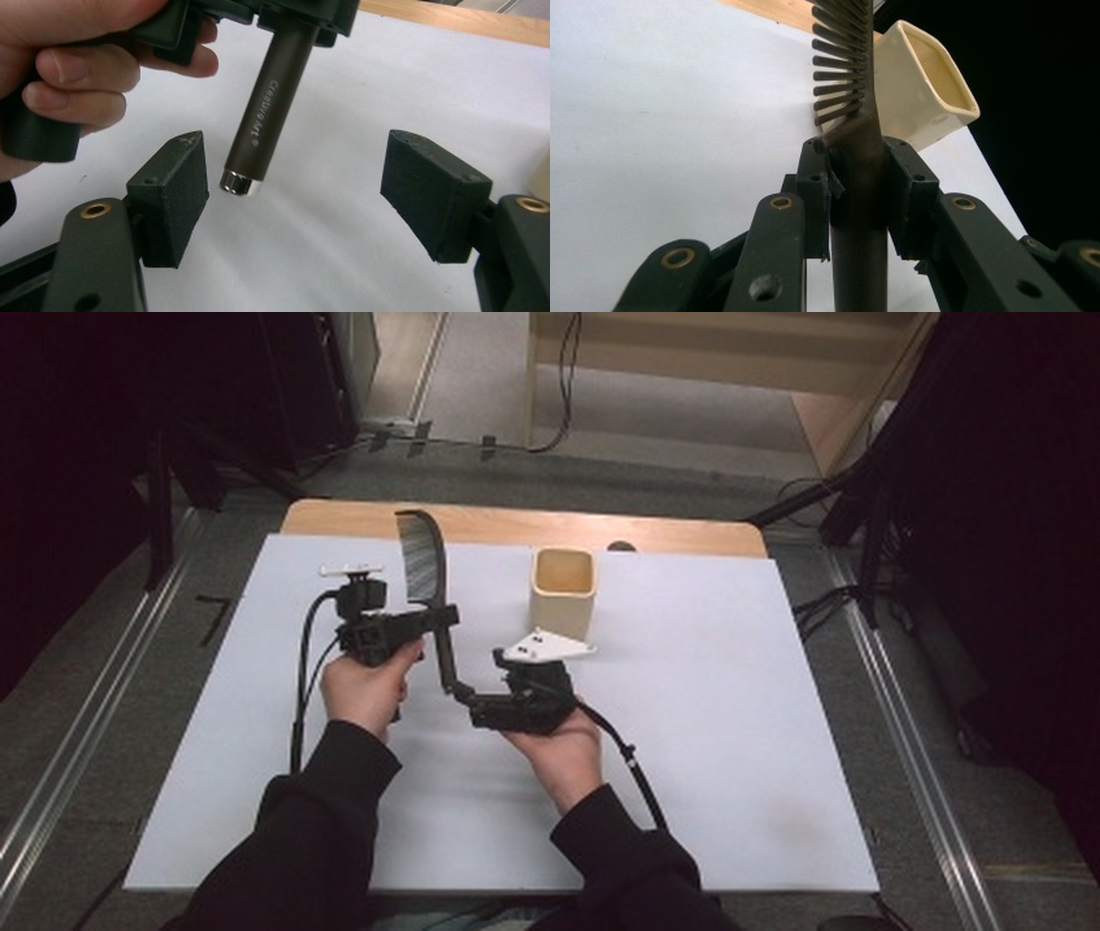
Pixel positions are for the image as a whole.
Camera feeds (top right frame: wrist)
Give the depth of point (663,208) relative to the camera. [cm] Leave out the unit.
15.7

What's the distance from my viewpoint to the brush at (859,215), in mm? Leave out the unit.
81

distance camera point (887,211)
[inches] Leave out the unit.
3.4

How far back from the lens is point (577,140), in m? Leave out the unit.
0.147

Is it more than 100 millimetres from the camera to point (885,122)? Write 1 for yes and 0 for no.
1

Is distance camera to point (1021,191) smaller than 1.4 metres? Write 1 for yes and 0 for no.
1

